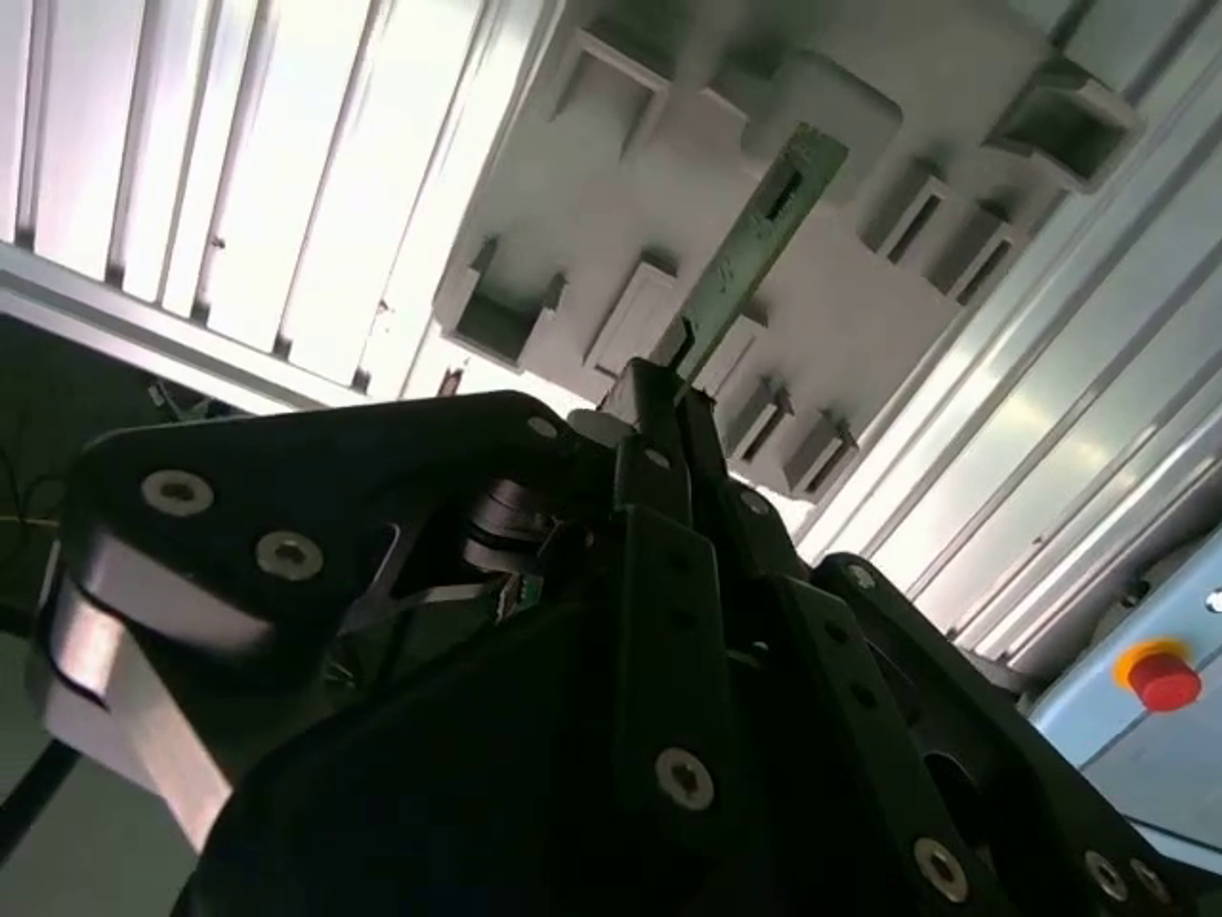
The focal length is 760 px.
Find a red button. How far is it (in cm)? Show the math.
Pixel: (1165, 682)
Opposite edges: (1150, 658), (1182, 707)
Size in the image = sqrt((1182 - 1150)^2 + (707 - 658)^2) = 59 px
True size ≈ 2.9 cm
Depth = focal length * true size / size in the image = 760 * 2.9 / 59 = 37.4 cm
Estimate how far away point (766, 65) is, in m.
0.289
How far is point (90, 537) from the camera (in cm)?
6.6
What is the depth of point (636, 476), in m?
0.112
